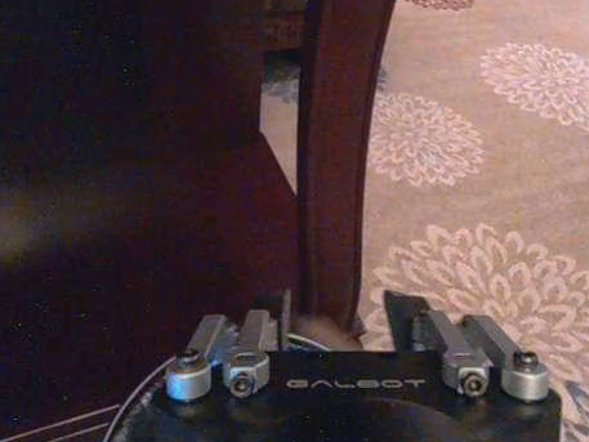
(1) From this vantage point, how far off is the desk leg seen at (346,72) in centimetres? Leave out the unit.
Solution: 43.1
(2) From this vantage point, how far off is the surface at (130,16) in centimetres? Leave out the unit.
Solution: 64.9
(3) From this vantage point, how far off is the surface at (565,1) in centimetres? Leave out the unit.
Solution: 169.5
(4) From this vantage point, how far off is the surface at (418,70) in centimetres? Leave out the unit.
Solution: 125.5
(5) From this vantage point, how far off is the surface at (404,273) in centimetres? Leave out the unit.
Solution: 80.6
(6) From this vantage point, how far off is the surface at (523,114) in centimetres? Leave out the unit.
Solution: 115.9
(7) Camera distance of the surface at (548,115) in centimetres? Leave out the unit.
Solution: 116.4
